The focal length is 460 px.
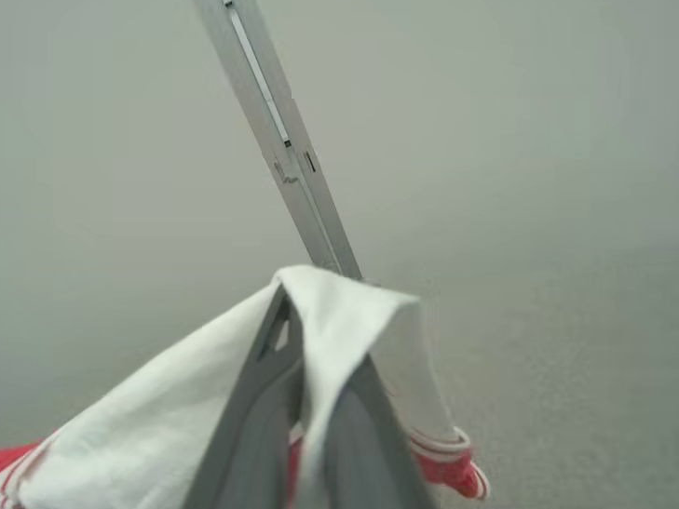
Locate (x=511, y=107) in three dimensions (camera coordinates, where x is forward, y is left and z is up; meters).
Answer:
(0.688, -0.247, 0.213)

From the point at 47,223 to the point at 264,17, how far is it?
536 millimetres

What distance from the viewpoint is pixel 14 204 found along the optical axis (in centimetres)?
76.4

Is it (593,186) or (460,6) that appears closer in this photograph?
(460,6)

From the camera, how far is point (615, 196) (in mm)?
755

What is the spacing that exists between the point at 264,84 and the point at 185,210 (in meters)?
0.255

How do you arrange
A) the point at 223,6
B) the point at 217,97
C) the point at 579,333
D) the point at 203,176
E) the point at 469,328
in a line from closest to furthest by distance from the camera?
the point at 579,333, the point at 469,328, the point at 223,6, the point at 217,97, the point at 203,176

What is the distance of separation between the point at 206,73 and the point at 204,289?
1.295ft

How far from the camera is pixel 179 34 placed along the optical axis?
62.9 centimetres

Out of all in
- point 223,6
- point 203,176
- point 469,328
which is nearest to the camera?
point 469,328

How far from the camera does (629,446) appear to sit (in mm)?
313

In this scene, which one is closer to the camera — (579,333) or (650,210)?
(579,333)

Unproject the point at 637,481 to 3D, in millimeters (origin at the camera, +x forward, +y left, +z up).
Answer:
(293, -181, -139)

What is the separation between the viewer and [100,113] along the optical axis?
683 mm

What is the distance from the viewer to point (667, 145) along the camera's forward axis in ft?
2.330

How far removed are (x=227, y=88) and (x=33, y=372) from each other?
2.657 feet

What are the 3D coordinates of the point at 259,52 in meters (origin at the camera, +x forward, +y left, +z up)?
(0.651, 0.116, 0.293)

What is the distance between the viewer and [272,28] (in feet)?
2.085

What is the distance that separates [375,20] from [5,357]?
1.037 m

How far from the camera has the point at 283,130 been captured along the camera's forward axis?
27.97 inches

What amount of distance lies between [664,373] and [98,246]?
830 mm

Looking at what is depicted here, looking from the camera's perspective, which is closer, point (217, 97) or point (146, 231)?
point (217, 97)

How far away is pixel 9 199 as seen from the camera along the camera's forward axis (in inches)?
29.85
